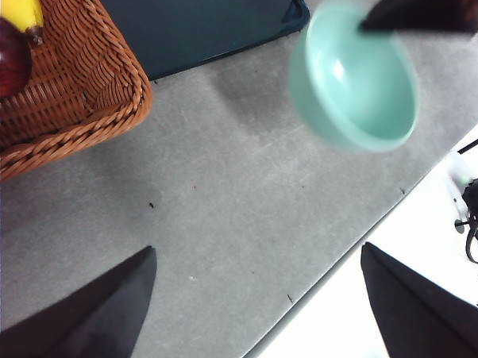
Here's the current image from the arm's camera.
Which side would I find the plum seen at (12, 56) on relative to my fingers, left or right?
left
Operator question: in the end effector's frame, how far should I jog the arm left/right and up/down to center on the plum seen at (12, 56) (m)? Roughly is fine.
left: 0.17m; up: 0.06m
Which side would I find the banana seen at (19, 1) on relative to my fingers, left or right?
left
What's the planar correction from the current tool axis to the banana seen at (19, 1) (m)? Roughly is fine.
left: 0.18m; up: 0.09m
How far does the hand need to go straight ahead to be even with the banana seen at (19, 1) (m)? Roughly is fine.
about 0.19m
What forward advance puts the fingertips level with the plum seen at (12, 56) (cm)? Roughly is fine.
about 15cm
